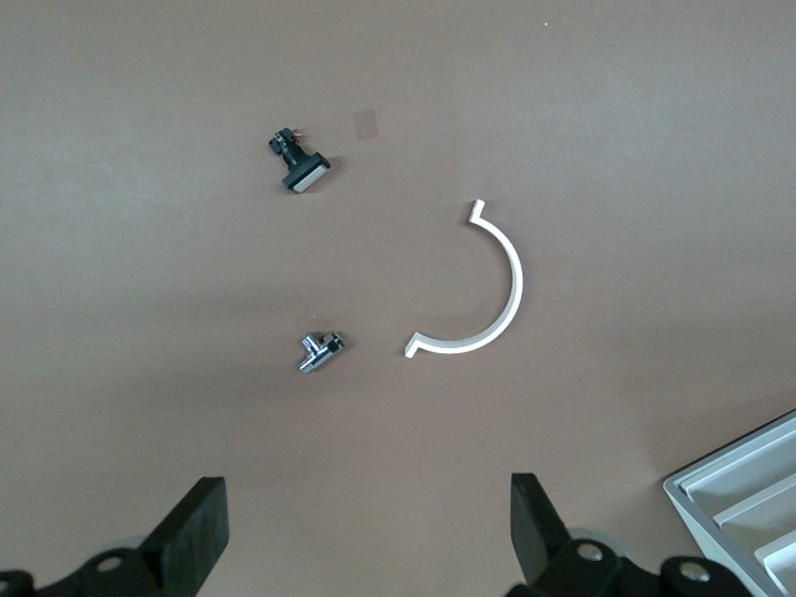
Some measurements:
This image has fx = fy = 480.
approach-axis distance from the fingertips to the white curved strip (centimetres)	39.4
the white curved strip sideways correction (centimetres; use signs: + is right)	+6.0
